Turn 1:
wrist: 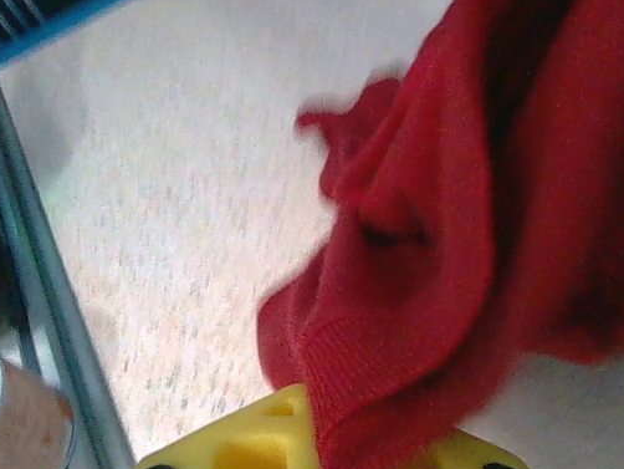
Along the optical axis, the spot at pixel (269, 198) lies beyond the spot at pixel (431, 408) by 0.266 metres.
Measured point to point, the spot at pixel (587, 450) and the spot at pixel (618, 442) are 0.014 metres apart.
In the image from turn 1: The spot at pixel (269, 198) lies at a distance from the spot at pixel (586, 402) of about 0.217 metres.
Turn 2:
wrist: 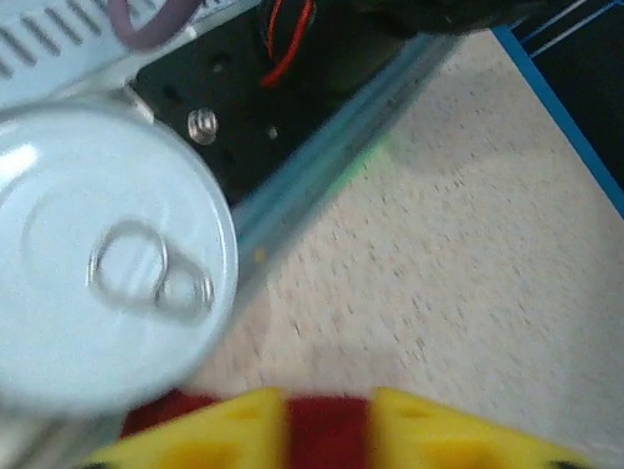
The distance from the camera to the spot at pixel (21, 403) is 0.096 metres.
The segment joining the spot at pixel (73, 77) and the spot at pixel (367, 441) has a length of 0.190 metres.
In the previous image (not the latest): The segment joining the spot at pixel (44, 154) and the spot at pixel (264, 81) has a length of 0.199 metres.
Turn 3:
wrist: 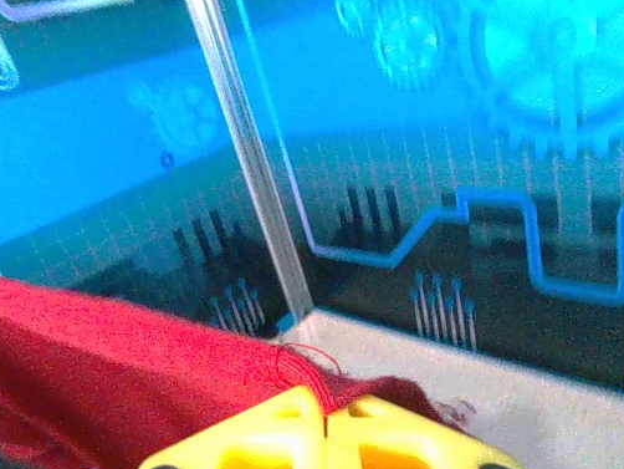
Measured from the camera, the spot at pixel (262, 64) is 0.891 metres away.
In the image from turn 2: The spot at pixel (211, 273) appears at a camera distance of 0.131 metres.
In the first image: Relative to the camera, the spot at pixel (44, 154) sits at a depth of 0.417 metres.
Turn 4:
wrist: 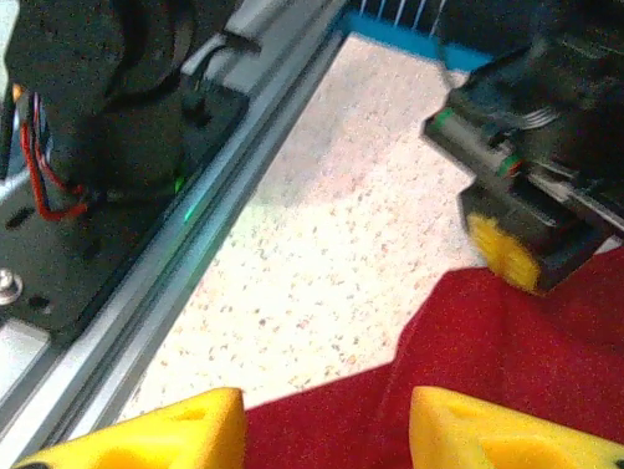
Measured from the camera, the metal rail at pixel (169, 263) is 0.250 metres away.
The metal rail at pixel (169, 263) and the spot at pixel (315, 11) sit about 0.303 metres from each other.
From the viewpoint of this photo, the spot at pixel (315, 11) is 0.444 metres away.
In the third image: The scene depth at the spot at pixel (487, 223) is 0.718 metres.
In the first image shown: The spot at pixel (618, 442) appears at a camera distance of 0.208 metres.
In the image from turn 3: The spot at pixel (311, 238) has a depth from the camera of 1.029 metres.
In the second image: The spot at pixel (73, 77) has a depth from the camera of 0.191 metres.
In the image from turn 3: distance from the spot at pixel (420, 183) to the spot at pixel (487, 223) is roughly 0.122 metres
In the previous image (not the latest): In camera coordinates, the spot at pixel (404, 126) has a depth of 0.745 metres.
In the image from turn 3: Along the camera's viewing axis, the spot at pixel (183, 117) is 0.900 metres out.
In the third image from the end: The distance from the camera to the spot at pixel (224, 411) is 0.079 metres.
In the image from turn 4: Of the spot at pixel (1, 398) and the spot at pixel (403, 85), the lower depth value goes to the spot at pixel (1, 398).
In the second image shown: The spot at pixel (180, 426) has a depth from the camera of 0.074 metres.
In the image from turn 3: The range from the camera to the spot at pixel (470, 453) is 0.065 metres.
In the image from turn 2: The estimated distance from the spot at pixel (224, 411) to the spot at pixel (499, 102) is 0.399 metres.
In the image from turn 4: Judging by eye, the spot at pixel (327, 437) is 0.196 metres from the camera.
